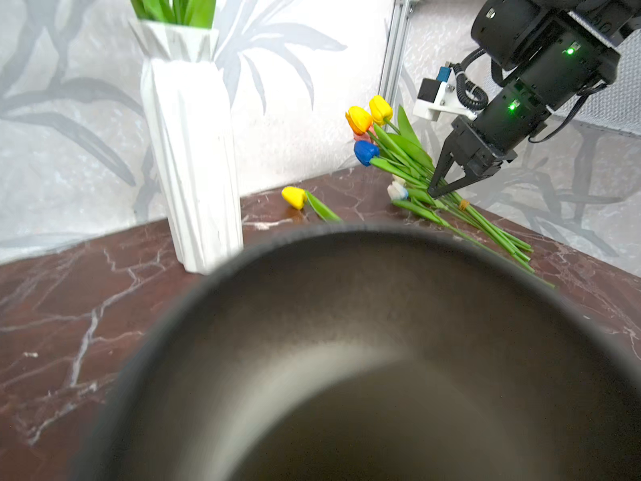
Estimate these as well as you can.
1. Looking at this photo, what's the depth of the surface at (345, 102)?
The camera is 659 mm from the surface at (345, 102).
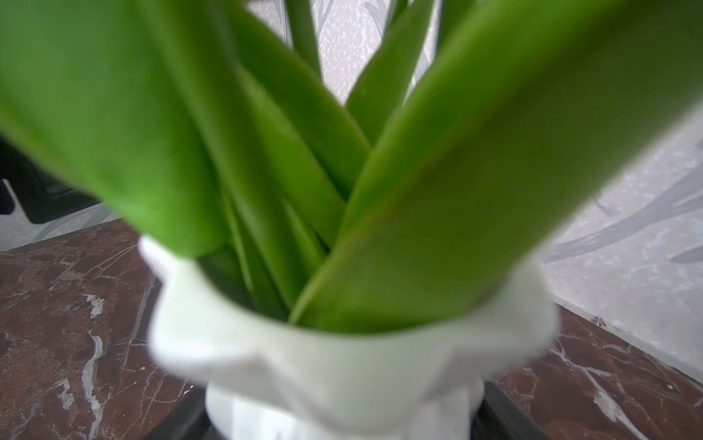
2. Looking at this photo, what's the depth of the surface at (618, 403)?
The camera is 240 mm from the surface at (618, 403).
